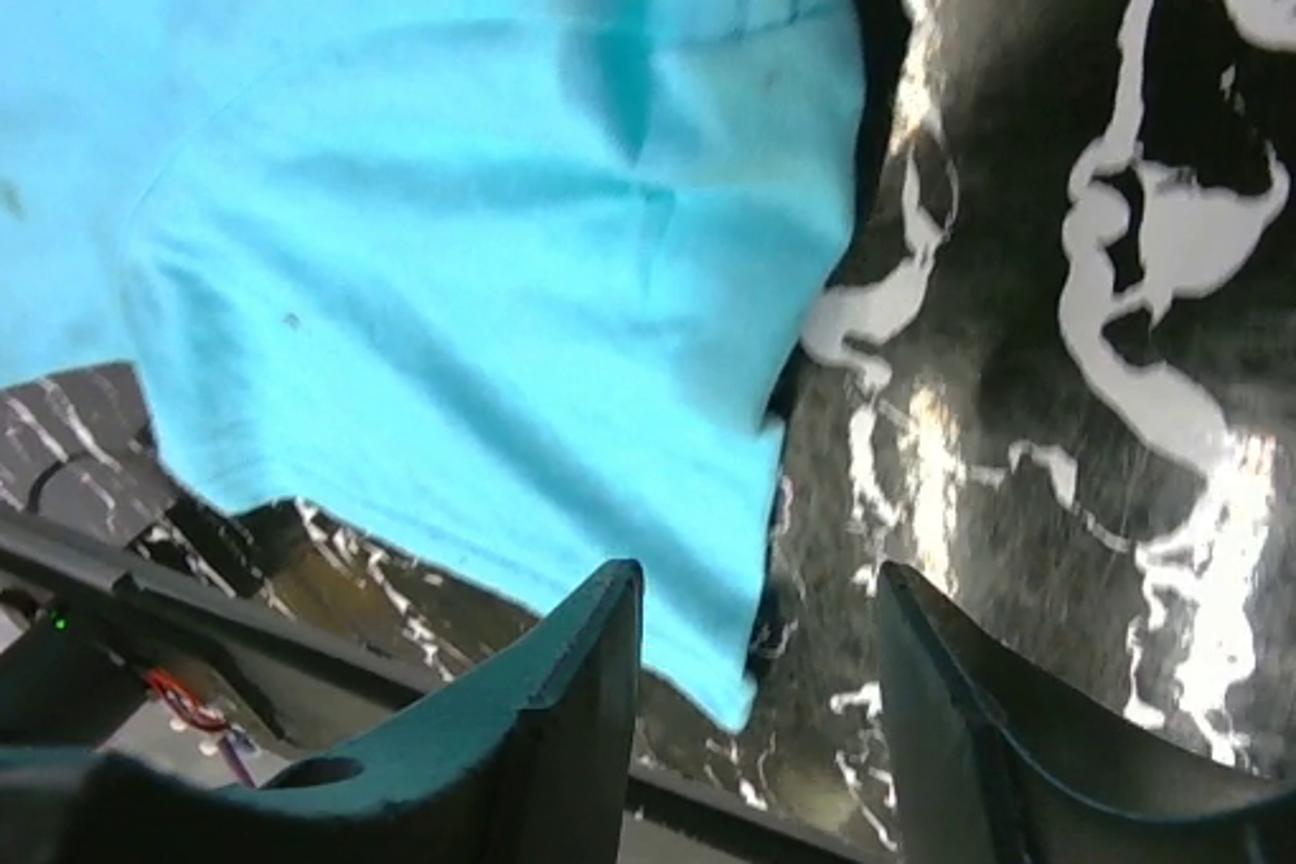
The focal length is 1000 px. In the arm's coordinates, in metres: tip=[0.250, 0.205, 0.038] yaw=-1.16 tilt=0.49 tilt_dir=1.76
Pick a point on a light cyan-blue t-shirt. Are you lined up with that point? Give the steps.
Light cyan-blue t-shirt: pixel (433, 151)
Spot straight below the gripper: (839, 458)
Offset right in the picture: about -0.069 m
Offset up in the picture: about 0.043 m
Picture right, in the arm's axes = (cos(yaw), sin(yaw)) = (cos(-1.16), sin(-1.16)) = (0.399, -0.917)
Picture up, in the arm's axes = (-sin(yaw), cos(yaw)) = (0.917, 0.399)
Move = offset right * picture right + offset up * picture up = -0.069 * (0.399, -0.917) + 0.043 * (0.917, 0.399) = (0.012, 0.080) m
Goal = tip + move = (0.250, 0.205) + (0.012, 0.080) = (0.262, 0.285) m
Distance to move = sqrt(0.012^2 + 0.080^2) = 0.081 m
Lined up (within 0.02 m)? 0.081 >= 0.02, so no
